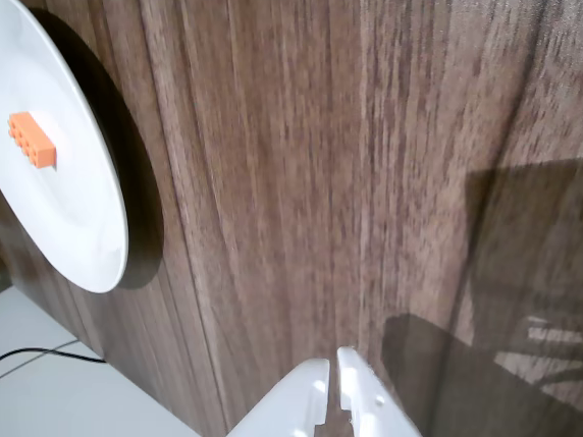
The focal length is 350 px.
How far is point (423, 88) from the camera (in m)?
0.10
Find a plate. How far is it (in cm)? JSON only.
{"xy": [84, 220], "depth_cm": 23.2}
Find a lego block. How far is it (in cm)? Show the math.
Location: (33, 140)
Edges: (21, 149), (43, 132)
Apparent size = √((43 - 21)² + (149 - 132)²) = 28 px
Physical size ≈ 1.7 cm
Distance = focal length × physical size / apparent size = 350 × 1.7 / 28 = 21.2 cm
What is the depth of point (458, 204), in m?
0.10
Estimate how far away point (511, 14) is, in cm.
8.0
